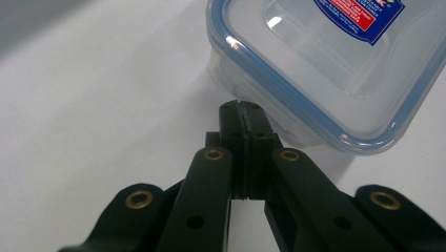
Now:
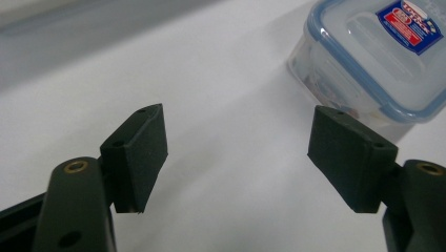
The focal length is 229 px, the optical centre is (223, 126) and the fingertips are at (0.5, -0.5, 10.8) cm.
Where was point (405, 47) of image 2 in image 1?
[353, 36]
